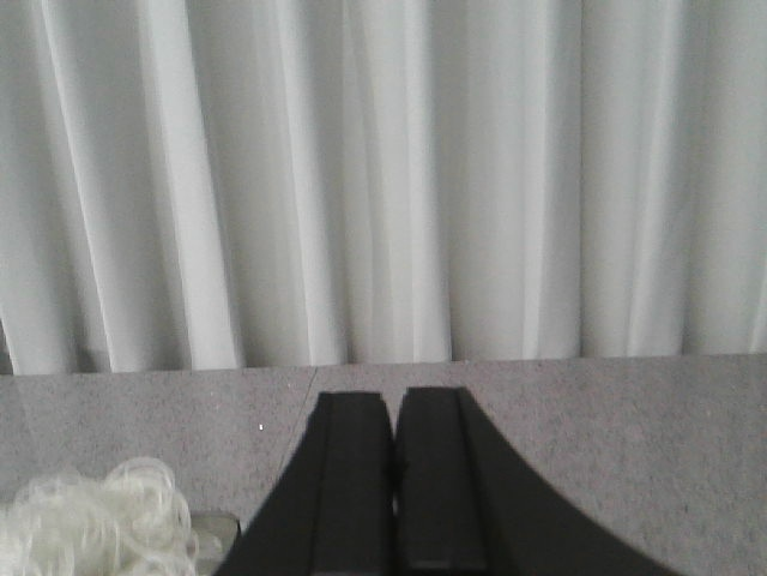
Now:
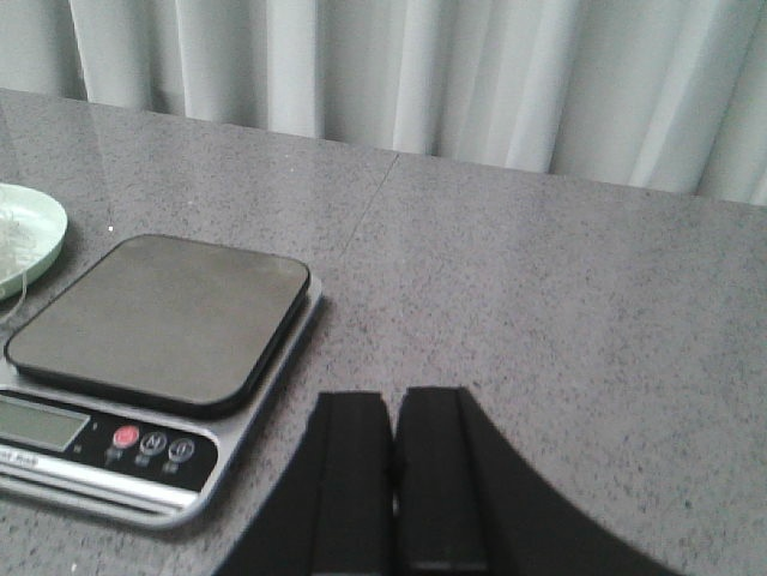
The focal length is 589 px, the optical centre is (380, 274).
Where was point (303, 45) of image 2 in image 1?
[215, 292]
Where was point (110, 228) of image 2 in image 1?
hidden
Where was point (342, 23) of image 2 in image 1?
[247, 268]
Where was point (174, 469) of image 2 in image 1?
out of view
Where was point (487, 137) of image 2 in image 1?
[392, 338]
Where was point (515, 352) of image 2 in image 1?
hidden
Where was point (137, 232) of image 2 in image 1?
hidden
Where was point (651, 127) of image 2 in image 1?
[526, 308]
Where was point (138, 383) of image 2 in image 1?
out of view
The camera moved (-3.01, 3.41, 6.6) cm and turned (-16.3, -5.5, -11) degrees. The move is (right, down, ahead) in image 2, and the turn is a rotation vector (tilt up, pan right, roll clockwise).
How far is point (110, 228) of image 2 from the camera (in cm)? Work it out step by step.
In image 1: hidden, so can't triangulate
Depth ≈ 49.6 cm
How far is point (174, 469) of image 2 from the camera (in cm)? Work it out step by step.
In image 1: out of view, so can't triangulate
Depth ≈ 27.9 cm
